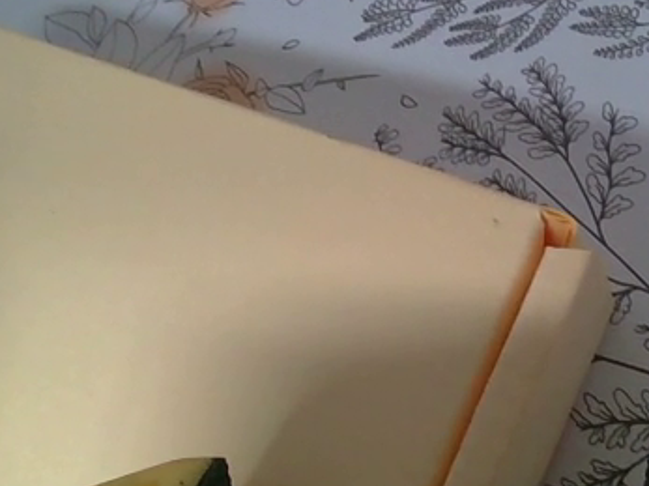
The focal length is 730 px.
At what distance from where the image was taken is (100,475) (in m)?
0.119

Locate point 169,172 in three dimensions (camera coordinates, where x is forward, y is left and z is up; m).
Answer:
(0.125, 0.025, 0.012)

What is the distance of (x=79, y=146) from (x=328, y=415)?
68 millimetres

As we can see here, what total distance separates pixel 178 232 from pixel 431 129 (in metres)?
0.057

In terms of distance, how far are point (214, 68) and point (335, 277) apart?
0.093 metres

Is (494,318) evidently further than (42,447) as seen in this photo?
No

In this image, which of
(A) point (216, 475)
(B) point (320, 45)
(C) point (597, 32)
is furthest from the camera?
(B) point (320, 45)

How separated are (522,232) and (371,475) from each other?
0.038m

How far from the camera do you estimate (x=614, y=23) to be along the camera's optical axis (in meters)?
0.135

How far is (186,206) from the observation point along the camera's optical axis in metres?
0.122

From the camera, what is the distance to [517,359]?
3.71 inches

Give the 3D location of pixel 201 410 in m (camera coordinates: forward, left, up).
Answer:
(0.113, 0.018, -0.025)

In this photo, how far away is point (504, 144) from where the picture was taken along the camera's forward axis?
14.0 cm

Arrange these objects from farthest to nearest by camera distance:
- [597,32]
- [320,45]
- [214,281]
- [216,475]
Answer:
[320,45] → [597,32] → [214,281] → [216,475]

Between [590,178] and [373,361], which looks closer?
[373,361]

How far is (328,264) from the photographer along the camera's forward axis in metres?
0.108

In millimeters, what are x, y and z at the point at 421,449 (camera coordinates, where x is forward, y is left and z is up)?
(96, -13, -27)

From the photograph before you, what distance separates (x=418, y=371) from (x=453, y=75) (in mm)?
74

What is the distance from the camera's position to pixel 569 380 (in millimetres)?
110

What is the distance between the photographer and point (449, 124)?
0.480 ft

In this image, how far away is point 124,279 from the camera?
0.407 ft

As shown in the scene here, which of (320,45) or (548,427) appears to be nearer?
(548,427)
